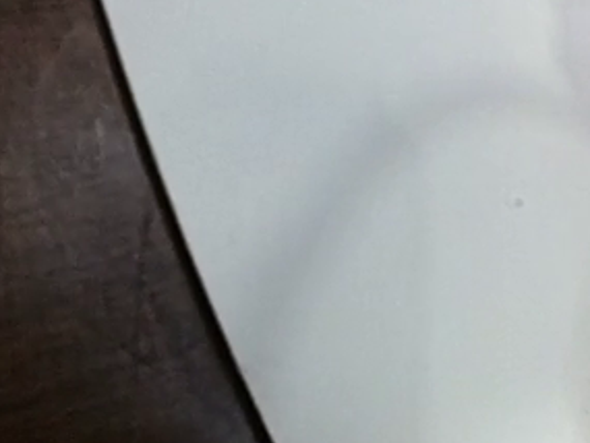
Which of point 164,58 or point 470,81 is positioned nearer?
point 164,58

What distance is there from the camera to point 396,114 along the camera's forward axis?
99mm

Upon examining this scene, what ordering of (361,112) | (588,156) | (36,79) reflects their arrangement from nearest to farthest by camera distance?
1. (36,79)
2. (361,112)
3. (588,156)

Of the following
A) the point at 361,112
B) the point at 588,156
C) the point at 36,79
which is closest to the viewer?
the point at 36,79

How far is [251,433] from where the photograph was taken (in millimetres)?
88

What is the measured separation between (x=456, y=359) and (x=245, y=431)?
3.4cm

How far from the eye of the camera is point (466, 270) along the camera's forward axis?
0.102m

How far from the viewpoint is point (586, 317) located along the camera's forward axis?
0.115 m

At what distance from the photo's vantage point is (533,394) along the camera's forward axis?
0.107 meters

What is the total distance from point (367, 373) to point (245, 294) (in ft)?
0.069

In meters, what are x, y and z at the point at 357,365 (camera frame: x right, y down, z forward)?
(0.008, 0.020, 0.094)

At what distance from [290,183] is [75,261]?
0.029m

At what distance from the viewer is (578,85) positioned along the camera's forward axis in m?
0.119

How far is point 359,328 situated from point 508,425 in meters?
0.033

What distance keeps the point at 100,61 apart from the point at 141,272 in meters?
0.025

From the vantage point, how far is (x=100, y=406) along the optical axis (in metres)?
0.079

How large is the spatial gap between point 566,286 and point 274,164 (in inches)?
2.24

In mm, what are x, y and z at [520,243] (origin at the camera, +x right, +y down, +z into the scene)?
(36, 3, 108)

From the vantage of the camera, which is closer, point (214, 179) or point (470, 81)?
point (214, 179)

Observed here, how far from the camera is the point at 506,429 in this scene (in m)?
0.104

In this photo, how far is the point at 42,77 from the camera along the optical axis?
3.03 inches

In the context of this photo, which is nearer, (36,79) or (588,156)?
(36,79)

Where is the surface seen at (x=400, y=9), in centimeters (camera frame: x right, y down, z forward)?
(1.5, -3.2, 10.0)
